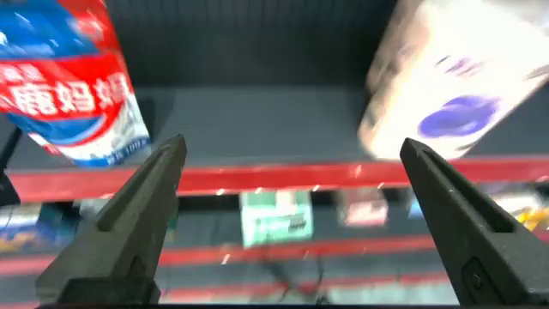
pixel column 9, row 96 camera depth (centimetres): 26.5
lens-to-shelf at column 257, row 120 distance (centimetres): 39.9
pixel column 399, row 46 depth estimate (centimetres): 30.2
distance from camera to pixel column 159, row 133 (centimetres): 37.6
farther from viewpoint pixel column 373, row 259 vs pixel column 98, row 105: pixel column 373, row 259
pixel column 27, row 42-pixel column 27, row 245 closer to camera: pixel column 27, row 42
